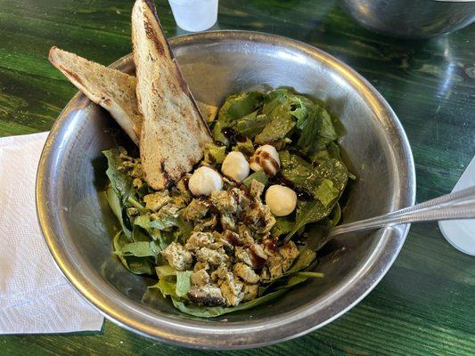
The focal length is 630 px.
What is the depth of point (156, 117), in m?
0.464
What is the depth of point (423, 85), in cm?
60.1
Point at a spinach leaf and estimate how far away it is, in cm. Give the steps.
Pixel: (223, 309)
Edge pixels: (176, 308), (292, 286)
Size in pixels = sqrt((292 - 176)^2 + (308 - 286)^2) = 118 px
Physical size: about 7.9 cm
Distance from the camera = focal length * physical size / size in pixels = 630 * 7.9 / 118 = 42.2 cm
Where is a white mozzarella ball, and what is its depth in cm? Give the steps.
Pixel: (205, 182)
Edge pixels: (188, 185), (221, 178)
Size in pixels = sqrt((221 - 188)^2 + (185 - 178)^2) = 34 px
Physical size: about 2.5 cm
Distance from the camera = focal length * physical size / size in pixels = 630 * 2.5 / 34 = 46.3 cm
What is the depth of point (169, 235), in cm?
45.4
